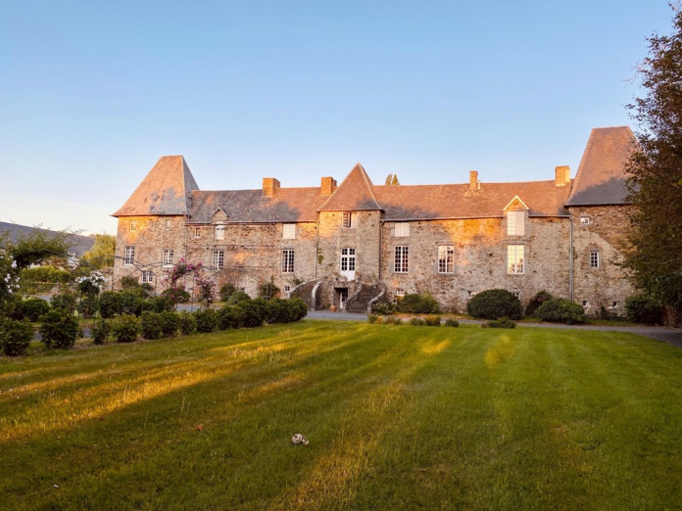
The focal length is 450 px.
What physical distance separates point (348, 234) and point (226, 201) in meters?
10.8

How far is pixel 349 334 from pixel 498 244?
17.4 metres

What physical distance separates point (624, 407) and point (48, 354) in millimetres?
9892

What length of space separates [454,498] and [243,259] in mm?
29820

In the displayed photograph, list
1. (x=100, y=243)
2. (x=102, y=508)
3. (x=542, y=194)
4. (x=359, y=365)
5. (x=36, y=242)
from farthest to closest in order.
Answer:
1. (x=100, y=243)
2. (x=542, y=194)
3. (x=36, y=242)
4. (x=359, y=365)
5. (x=102, y=508)

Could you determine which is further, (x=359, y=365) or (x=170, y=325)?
(x=170, y=325)

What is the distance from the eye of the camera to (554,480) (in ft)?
12.7

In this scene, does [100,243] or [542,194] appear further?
[100,243]

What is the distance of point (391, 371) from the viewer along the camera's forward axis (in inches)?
317

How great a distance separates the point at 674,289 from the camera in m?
14.7

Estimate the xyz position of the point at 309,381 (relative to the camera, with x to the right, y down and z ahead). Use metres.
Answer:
(-0.49, 1.94, 6.97)

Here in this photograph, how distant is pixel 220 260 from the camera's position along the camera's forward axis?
108 feet

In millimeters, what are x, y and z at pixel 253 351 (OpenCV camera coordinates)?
(-1780, 1958, 9180)

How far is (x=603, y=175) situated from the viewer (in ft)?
85.3

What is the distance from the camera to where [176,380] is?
258 inches

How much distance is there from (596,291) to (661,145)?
1791cm

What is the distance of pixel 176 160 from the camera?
36125 millimetres

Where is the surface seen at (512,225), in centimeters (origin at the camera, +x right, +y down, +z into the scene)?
(1028, -179, 2703)

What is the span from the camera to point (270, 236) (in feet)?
105

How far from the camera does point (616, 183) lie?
1000 inches

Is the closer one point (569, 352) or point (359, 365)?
point (359, 365)

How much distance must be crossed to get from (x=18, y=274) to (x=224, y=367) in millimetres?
5431

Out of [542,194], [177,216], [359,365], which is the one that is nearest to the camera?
[359,365]
